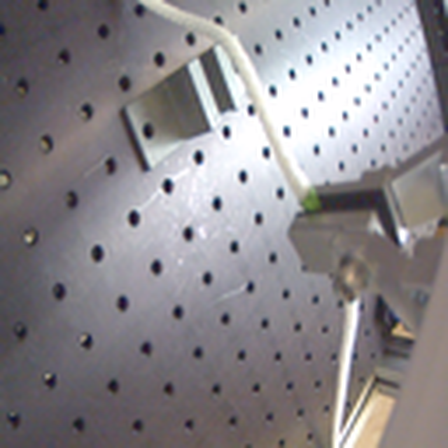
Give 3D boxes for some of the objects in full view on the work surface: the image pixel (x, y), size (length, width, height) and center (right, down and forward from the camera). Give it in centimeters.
1. gray metal bracket: [204, 89]; [5.5, 3.0, 2.9]; [-2.2, -4.8, 19.6] cm

